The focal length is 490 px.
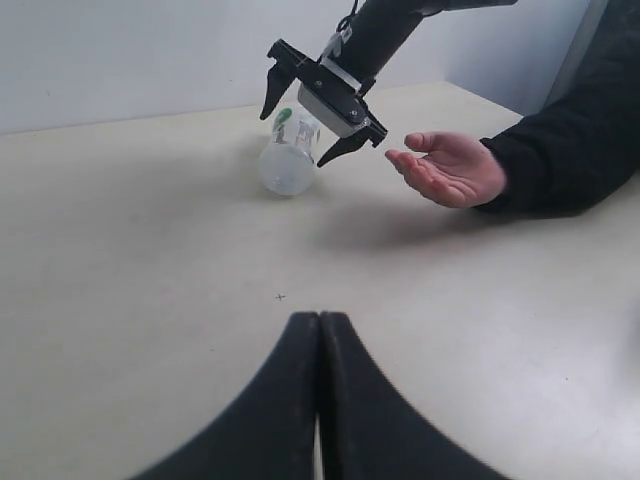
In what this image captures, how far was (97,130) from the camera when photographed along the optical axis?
63.8 centimetres

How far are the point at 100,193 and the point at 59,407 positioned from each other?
259mm

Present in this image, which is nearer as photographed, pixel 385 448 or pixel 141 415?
pixel 385 448

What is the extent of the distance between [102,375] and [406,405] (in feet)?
1.044

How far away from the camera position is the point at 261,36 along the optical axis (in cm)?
71.5

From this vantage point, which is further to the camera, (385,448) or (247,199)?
(247,199)

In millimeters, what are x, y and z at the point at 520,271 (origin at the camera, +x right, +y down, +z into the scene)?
(206, 55, 505)

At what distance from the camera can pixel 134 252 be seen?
44.9 cm

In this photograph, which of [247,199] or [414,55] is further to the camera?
[414,55]

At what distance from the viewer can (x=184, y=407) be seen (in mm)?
328

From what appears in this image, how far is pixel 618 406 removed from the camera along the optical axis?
0.377m

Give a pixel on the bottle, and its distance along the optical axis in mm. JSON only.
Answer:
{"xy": [288, 166], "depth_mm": 539}

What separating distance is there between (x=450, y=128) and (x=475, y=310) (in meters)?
0.441

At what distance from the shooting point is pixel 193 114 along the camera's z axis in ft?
2.361

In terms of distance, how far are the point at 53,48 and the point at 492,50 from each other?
847 mm

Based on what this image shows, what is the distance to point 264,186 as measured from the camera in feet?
1.889

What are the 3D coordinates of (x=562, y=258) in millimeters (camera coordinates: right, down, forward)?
(264, 44, 536)

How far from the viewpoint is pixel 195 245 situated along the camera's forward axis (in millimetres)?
470
